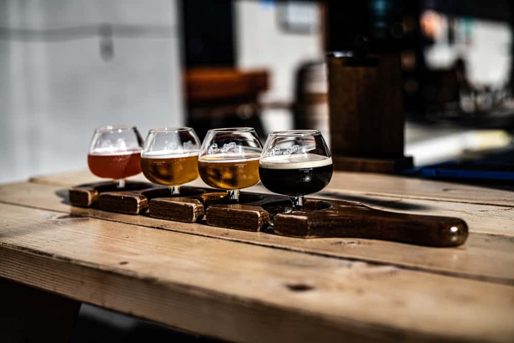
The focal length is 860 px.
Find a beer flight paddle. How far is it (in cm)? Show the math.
Position in the image: (257, 211)
Edges: (72, 189), (464, 223)
Apparent size = √((464 - 72)² + (223 - 189)²) = 393 px
Actual size ≈ 37.4 cm
Distance = focal length · actual size / apparent size = 860 · 37.4 / 393 = 81.8 cm
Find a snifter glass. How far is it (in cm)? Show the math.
Position in the image: (295, 164)
Edges: (274, 192), (320, 132)
Apparent size = √((320 - 274)² + (192 - 132)²) = 76 px
Actual size ≈ 6.9 cm
Distance = focal length · actual size / apparent size = 860 · 6.9 / 76 = 78.1 cm
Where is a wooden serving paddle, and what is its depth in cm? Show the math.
Position in the image: (273, 215)
Edges: (69, 194), (467, 234)
Apparent size = √((467 - 69)² + (234 - 194)²) = 400 px
Actual size ≈ 37.3 cm
Distance = focal length · actual size / apparent size = 860 · 37.3 / 400 = 80.2 cm
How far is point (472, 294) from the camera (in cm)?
63.0
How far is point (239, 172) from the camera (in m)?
0.819
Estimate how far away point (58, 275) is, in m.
0.755
